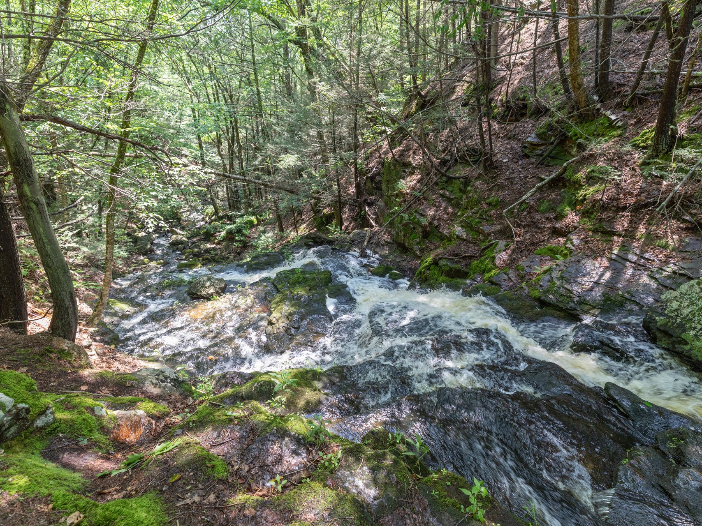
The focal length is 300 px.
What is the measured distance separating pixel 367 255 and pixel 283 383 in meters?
8.78

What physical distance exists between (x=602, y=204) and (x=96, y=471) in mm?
8729

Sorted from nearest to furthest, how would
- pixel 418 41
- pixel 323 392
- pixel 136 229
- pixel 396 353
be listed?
pixel 323 392 → pixel 396 353 → pixel 418 41 → pixel 136 229

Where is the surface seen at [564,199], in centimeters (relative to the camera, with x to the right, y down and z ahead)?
(519, -153, 708)

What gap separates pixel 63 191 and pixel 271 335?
9.23 meters

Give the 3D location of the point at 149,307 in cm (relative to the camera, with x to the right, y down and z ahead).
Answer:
(-659, 146, 1010)

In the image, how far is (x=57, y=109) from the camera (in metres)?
4.97

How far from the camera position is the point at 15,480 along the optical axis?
1.82 metres

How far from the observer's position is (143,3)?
7.26m

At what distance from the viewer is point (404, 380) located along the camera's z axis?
199 inches

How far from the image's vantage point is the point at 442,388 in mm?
4505

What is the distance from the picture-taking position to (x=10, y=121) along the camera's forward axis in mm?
4058

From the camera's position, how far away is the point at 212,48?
6021mm

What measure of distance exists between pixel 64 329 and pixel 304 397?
4.04 meters

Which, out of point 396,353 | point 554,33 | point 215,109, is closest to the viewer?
point 396,353

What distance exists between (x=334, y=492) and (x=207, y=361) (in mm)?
5677

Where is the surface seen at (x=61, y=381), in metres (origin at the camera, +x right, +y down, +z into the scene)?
(-3.67, 1.50, 3.96)

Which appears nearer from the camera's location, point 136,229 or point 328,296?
point 328,296

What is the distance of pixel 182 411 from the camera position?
3.71 m

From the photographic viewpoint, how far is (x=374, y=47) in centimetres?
961

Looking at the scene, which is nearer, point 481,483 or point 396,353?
point 481,483

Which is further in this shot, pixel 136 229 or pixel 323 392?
pixel 136 229

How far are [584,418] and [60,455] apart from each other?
17.7ft
